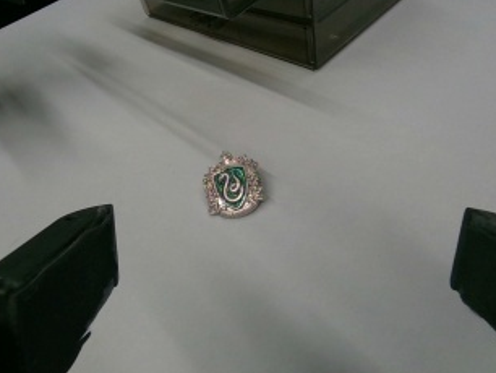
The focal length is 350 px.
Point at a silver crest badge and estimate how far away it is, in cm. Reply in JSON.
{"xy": [232, 184], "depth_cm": 19.8}
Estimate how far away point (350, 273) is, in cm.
16.0
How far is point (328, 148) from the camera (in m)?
0.209
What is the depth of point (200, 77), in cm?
28.9
